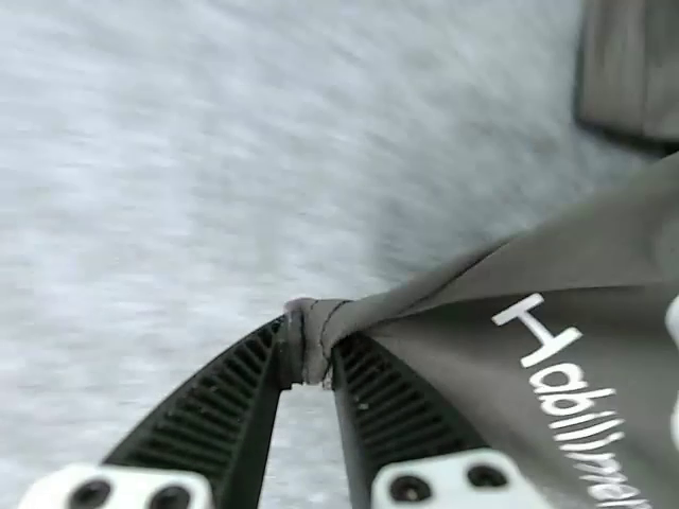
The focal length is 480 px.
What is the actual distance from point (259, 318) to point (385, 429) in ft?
0.318

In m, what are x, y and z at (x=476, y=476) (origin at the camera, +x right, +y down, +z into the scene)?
(0.023, 0.036, 0.076)

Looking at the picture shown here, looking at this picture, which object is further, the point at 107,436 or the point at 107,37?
the point at 107,436

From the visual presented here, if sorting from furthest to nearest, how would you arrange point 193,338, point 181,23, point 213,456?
point 193,338, point 181,23, point 213,456

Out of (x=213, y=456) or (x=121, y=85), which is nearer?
(x=213, y=456)

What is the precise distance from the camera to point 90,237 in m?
0.166

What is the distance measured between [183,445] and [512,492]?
54mm

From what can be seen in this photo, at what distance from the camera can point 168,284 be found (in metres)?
0.173

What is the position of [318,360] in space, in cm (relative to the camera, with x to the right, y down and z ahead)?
(-0.2, 2.8, 12.2)

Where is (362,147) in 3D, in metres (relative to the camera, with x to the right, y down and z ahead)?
(0.011, -0.032, 0.154)

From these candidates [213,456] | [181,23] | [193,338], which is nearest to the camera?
[213,456]

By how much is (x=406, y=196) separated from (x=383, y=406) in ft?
0.276

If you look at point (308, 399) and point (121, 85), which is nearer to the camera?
point (121, 85)

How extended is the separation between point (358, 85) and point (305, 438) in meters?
0.138

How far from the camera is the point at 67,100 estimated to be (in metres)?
0.149

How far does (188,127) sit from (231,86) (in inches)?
0.75

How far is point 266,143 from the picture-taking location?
15.4 cm

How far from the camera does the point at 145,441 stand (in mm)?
85

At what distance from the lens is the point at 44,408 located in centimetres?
19.5

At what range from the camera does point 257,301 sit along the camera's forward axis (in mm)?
175

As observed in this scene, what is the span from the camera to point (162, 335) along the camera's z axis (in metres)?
0.181

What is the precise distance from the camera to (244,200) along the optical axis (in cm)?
16.1

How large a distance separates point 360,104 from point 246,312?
3.28 inches
